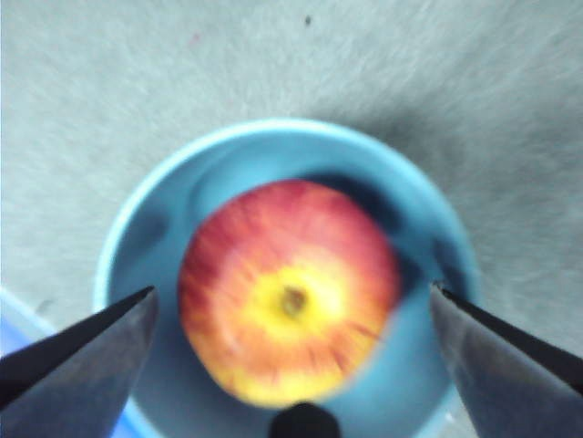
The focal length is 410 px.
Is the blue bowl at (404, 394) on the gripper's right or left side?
Right.

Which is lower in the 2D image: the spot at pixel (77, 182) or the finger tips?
The finger tips.

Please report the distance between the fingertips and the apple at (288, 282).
13 mm.

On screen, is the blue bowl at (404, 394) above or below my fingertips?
Below.

